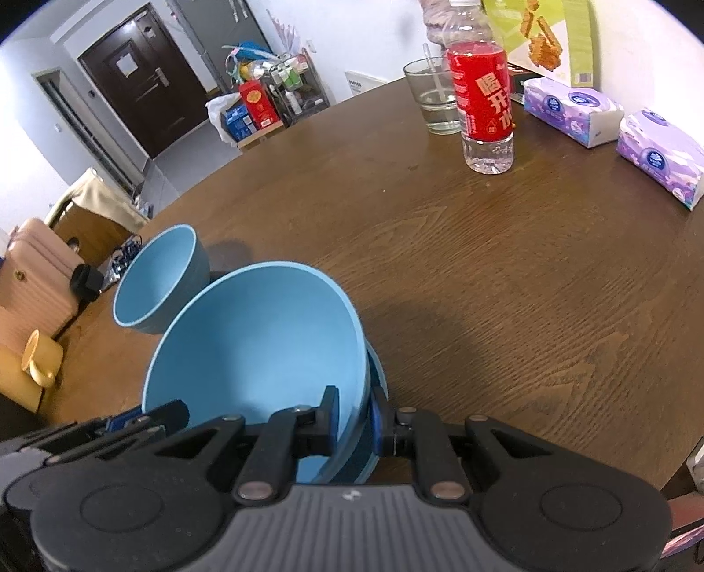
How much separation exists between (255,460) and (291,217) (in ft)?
1.278

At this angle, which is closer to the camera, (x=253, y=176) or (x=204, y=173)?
(x=253, y=176)

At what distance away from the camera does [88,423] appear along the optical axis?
131mm

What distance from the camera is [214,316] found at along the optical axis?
0.649ft

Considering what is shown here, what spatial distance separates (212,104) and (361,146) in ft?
6.474

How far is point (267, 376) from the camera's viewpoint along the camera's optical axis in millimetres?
210

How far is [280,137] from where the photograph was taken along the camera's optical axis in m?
0.585

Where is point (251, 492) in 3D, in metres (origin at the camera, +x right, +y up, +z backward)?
(-0.020, -0.034, -0.055)

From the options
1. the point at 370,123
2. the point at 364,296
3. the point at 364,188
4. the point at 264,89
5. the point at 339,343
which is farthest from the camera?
the point at 264,89

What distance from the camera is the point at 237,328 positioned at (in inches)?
8.10

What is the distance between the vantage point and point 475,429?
0.083 m

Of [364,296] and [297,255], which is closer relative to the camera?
[364,296]

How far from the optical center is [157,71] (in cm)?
284.0

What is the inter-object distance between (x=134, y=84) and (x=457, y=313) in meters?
5.069

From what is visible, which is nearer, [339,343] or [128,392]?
[339,343]

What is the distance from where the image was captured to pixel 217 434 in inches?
3.13

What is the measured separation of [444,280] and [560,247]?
0.415ft

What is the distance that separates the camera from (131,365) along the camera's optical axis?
382 mm

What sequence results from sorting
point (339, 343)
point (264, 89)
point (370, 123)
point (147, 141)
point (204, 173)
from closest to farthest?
point (339, 343), point (370, 123), point (264, 89), point (204, 173), point (147, 141)

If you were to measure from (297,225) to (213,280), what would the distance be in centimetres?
13.3

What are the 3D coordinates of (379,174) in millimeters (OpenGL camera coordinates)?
(35, 192, -408)

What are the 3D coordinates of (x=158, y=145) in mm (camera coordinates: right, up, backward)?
(-2832, 2491, -3628)

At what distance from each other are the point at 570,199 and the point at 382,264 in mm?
233
